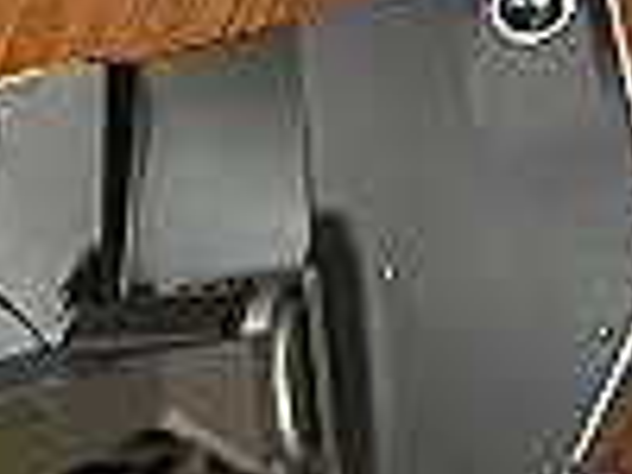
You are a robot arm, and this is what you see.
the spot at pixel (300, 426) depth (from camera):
35.7 centimetres
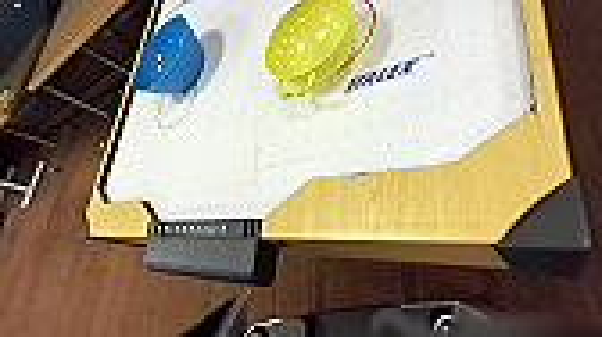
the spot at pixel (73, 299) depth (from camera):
248.2 centimetres
